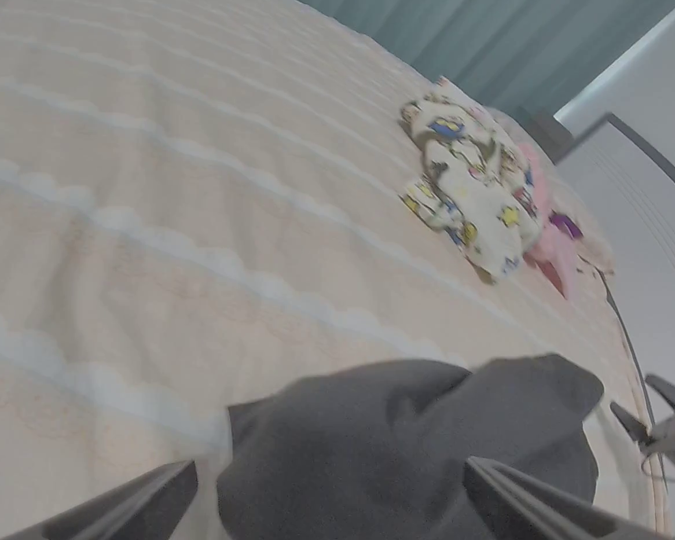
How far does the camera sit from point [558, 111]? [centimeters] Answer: 129.4 centimeters
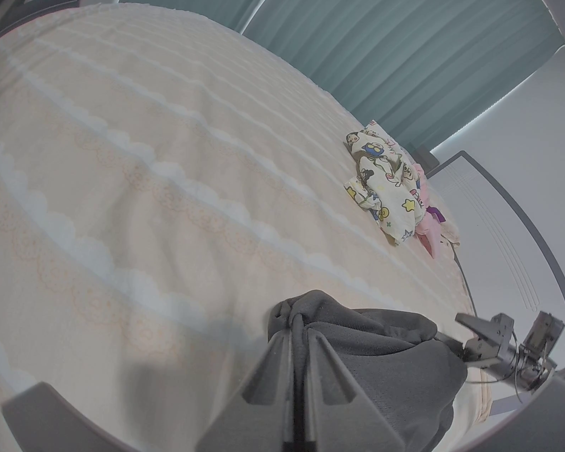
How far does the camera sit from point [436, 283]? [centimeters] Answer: 34.8 centimeters
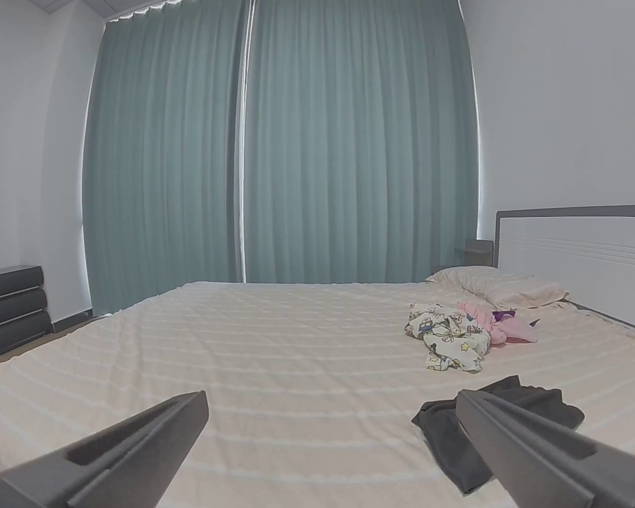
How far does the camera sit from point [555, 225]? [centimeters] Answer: 104.8 centimeters
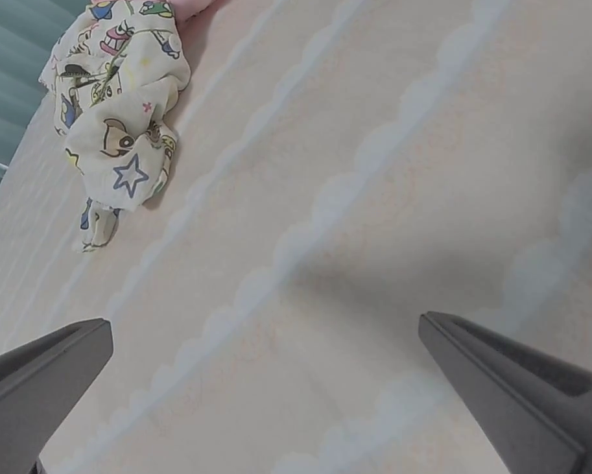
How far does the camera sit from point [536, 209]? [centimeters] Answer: 10.0 centimeters
